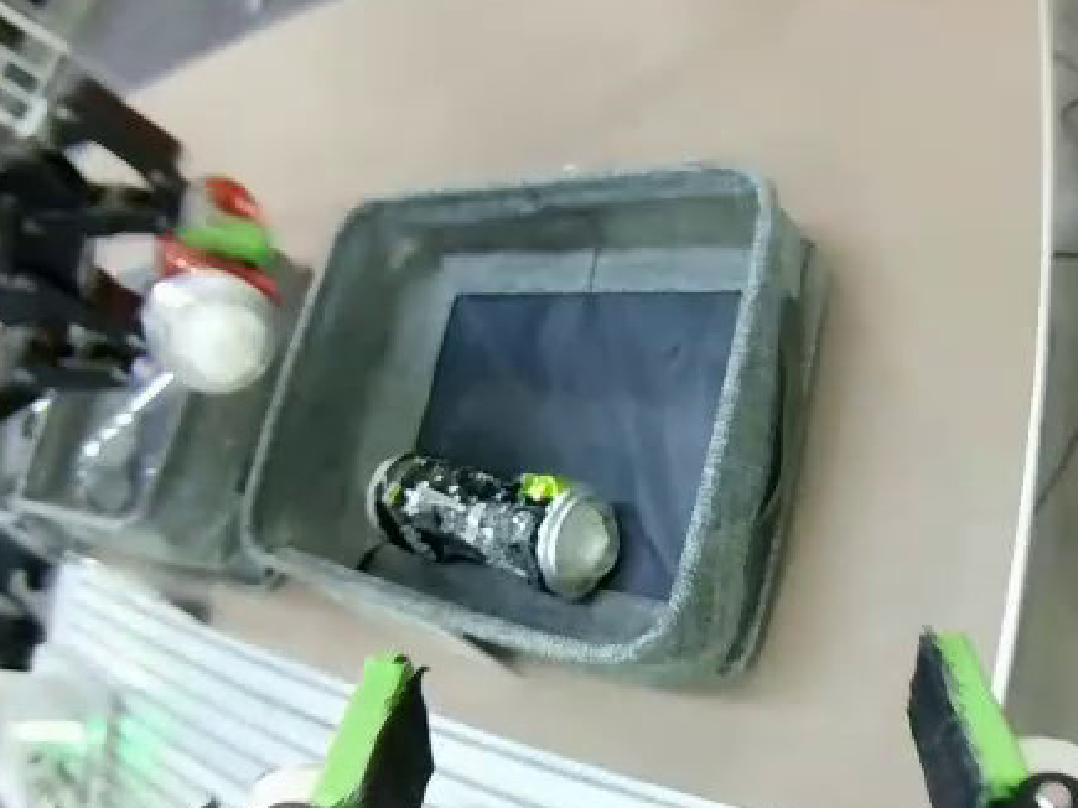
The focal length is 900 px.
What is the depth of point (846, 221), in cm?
44.9
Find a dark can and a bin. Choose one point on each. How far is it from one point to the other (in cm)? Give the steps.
Dark can: at (489, 514), depth ≈ 43.9 cm
Bin: at (729, 484), depth ≈ 36.5 cm
Gap in the image plane ≈ 11.3 cm
Depth gap = 43.9 - 36.5 = 7.4 cm
Distance = √(gap in the image plane² + depth gap²) = √(11.3² + 7.4²) = 13.5 cm
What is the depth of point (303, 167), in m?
0.727
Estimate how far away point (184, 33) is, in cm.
324.1
